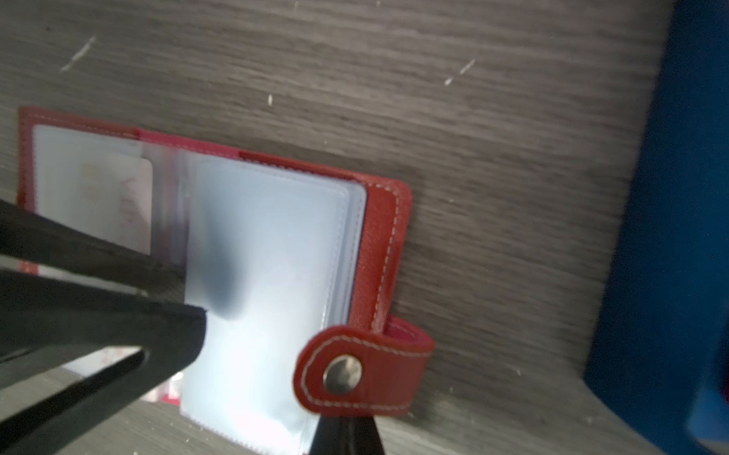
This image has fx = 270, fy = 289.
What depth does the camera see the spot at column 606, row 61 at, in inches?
3 in
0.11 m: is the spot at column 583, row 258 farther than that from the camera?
no
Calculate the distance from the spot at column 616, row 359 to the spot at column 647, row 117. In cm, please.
6 cm
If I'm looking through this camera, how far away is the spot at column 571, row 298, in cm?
8 cm
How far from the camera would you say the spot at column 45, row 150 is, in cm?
9 cm
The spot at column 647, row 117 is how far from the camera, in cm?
7 cm
